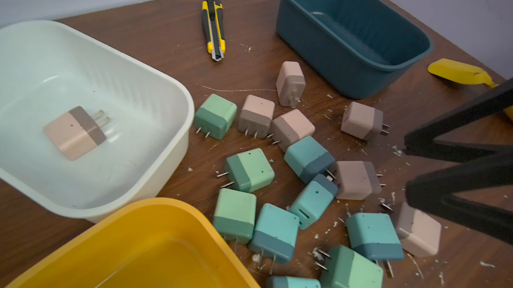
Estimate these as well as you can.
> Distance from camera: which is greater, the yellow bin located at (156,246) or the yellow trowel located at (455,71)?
The yellow trowel.
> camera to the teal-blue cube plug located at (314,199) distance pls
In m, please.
0.212m.
